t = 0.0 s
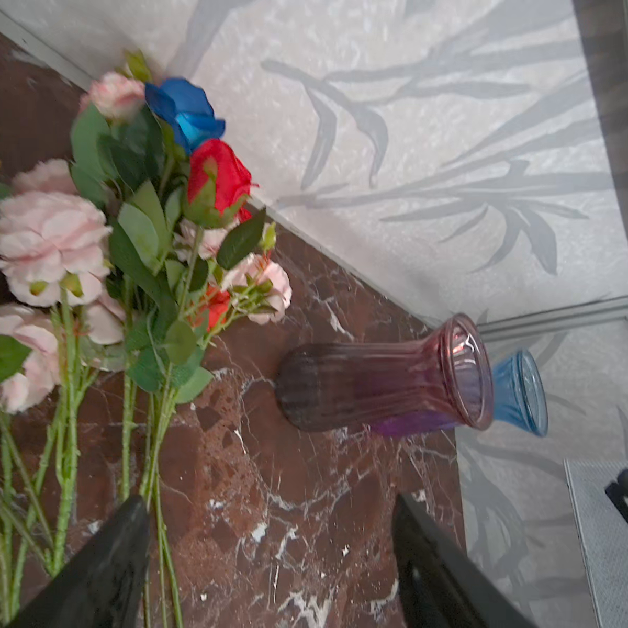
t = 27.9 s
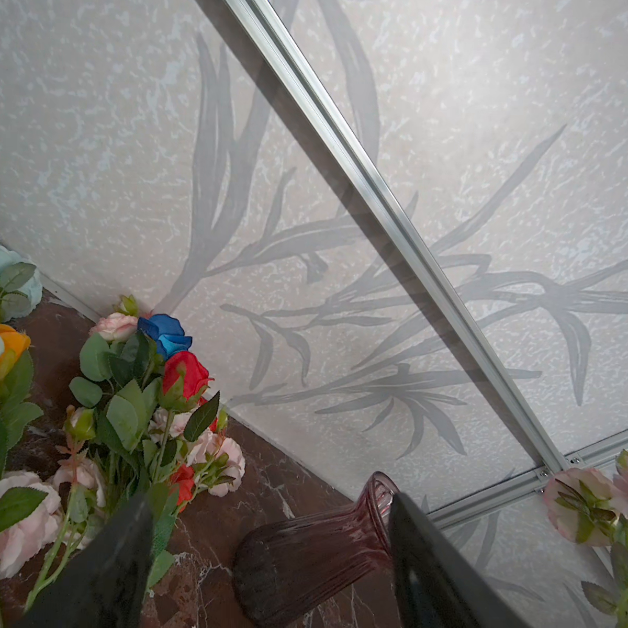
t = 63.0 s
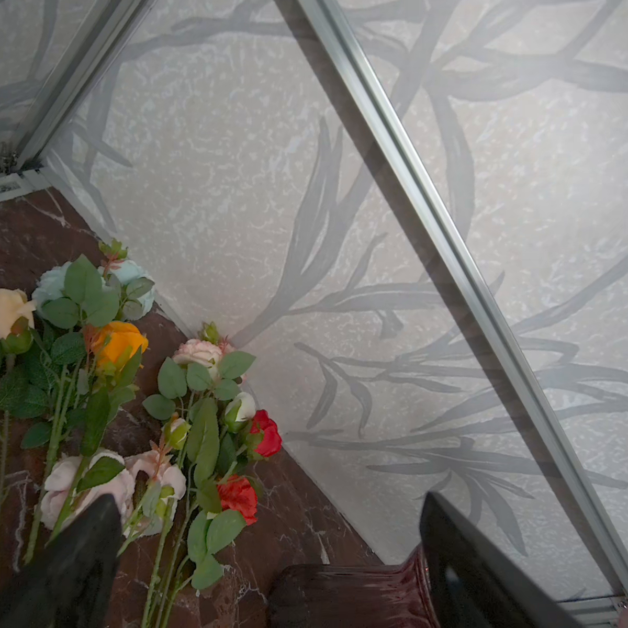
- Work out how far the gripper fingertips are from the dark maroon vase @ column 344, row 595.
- 41.4 centimetres
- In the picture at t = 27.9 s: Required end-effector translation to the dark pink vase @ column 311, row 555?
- 5.1 centimetres right, 31.9 centimetres down and 17.8 centimetres forward
